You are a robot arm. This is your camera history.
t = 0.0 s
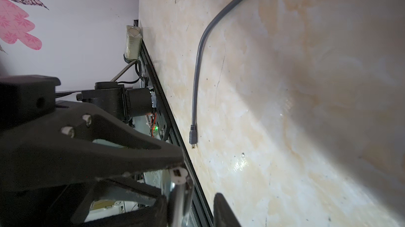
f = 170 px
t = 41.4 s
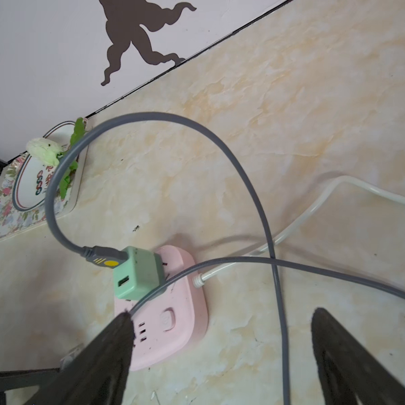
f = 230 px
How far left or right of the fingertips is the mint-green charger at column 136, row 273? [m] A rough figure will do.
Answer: Left by 0.08 m.
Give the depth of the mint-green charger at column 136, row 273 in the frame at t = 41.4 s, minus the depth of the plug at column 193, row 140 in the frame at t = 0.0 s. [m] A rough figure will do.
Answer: -0.04 m.
